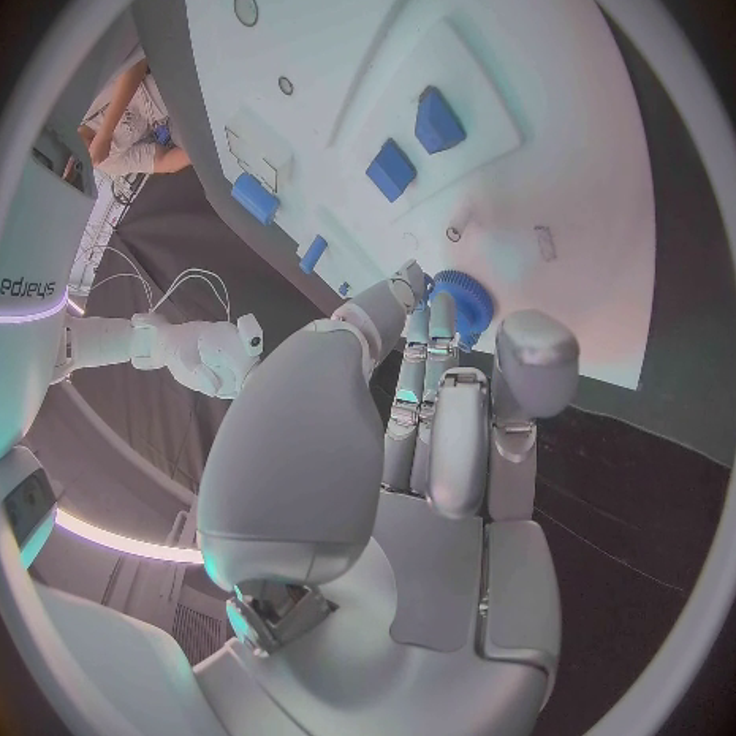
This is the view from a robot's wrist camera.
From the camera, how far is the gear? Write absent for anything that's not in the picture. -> 16.5cm
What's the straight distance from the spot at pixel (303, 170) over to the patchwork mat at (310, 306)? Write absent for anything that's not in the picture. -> absent
